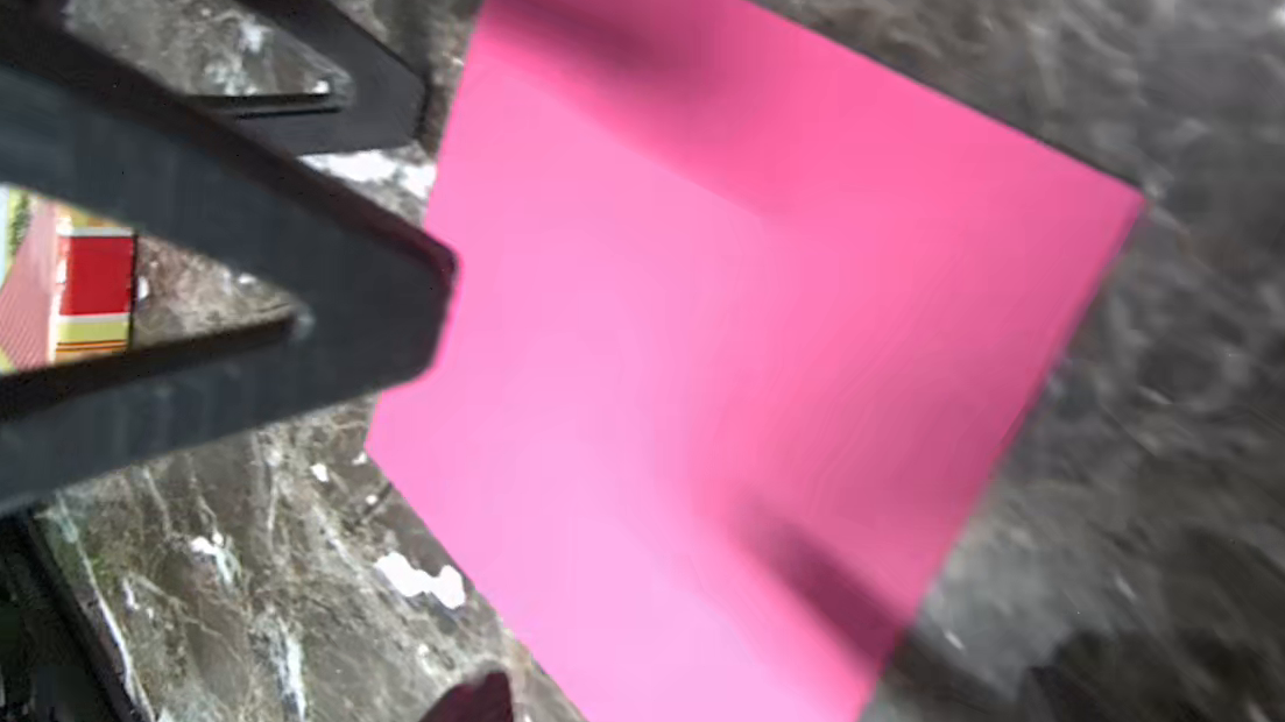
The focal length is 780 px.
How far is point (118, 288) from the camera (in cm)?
24.6
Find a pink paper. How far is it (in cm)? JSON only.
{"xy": [783, 267], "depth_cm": 11.5}
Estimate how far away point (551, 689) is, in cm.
14.9
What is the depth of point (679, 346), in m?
0.13
